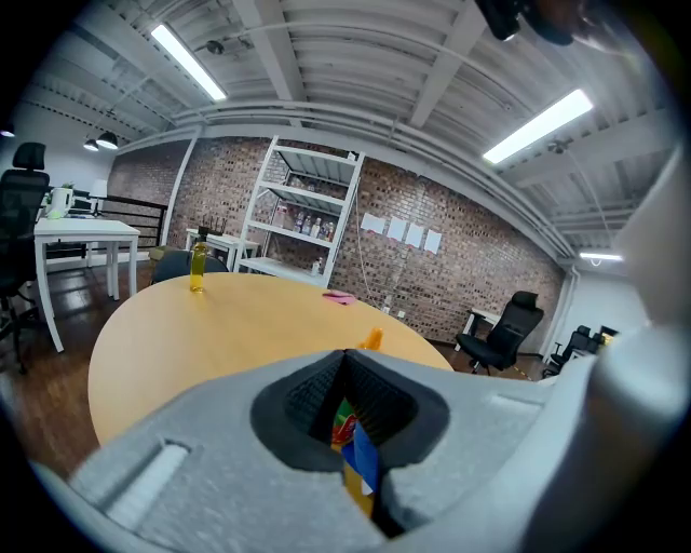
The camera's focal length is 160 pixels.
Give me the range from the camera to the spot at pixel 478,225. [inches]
82.9 inches

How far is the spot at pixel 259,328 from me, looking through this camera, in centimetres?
37.9 centimetres

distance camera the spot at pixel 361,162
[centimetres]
141.6 centimetres

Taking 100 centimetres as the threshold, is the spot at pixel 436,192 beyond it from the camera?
Yep

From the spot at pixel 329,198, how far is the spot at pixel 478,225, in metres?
2.359 metres

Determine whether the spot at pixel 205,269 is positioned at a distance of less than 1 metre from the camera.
Yep

